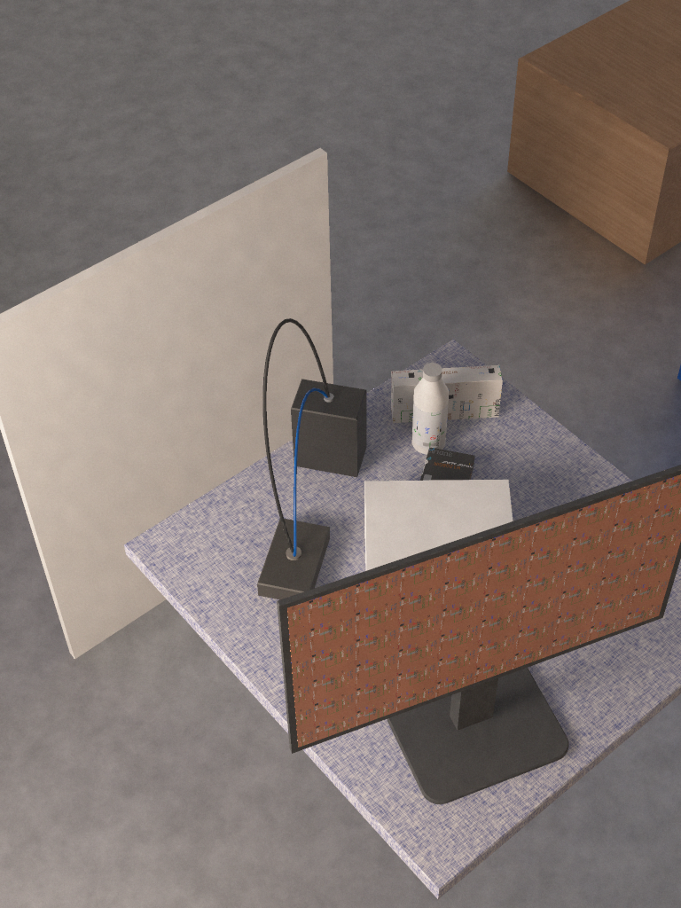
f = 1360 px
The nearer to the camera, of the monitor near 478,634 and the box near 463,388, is the monitor.
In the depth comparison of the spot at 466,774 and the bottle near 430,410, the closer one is the spot at 466,774.
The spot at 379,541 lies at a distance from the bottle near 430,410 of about 0.26 meters.
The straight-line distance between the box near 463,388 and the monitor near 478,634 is 0.63 meters.
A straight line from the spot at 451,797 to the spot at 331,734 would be 0.21 meters long.
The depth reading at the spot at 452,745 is 1.88 meters.
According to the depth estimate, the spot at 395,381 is 2.22 meters from the camera.
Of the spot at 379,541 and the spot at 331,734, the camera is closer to the spot at 331,734.
